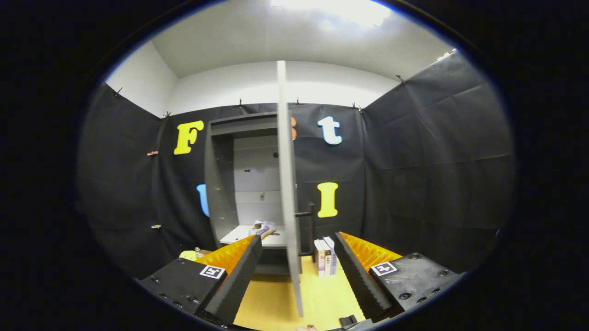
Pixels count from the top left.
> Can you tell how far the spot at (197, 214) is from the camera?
76.6 centimetres.
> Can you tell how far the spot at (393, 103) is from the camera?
76.9 centimetres.
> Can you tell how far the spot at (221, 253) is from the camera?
9.6 centimetres.
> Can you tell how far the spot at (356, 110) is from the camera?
95.1 centimetres.
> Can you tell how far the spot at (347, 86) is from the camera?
97.1 centimetres.
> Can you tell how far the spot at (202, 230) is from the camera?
76.5 centimetres.
